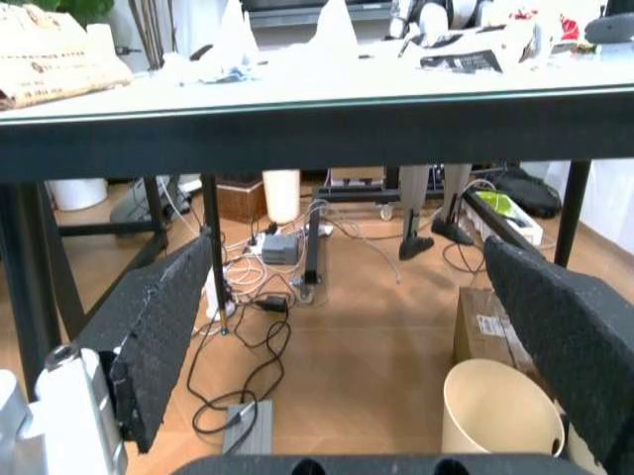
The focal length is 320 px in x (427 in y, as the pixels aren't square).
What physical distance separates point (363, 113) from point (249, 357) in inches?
41.93

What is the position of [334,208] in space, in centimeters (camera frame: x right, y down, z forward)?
(12.6, -16.1, 215.4)

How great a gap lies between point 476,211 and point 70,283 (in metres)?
1.907

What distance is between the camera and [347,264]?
1.651 m

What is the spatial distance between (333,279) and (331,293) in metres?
0.091

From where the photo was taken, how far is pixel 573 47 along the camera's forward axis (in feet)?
1.460

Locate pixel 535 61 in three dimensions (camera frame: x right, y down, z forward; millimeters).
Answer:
(208, -127, 303)

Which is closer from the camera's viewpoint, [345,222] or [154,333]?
[154,333]

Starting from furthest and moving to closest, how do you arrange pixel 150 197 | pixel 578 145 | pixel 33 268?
pixel 150 197, pixel 33 268, pixel 578 145

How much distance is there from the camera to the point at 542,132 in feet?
0.836

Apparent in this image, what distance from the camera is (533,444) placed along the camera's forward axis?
0.711 meters

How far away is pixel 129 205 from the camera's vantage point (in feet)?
6.720

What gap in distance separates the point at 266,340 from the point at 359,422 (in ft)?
1.462

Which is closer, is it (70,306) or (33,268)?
(33,268)

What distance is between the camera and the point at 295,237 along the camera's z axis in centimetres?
173.1

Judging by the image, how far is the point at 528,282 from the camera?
0.090 meters

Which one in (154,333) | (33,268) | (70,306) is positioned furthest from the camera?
(70,306)

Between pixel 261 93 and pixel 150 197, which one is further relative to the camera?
pixel 150 197

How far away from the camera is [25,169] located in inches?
11.99

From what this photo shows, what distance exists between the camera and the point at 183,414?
102.9 centimetres

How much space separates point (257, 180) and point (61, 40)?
165.1cm

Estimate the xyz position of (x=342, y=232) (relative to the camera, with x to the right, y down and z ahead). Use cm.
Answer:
(15.9, -3.7, 191.6)

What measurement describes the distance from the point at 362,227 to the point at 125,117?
5.683 feet
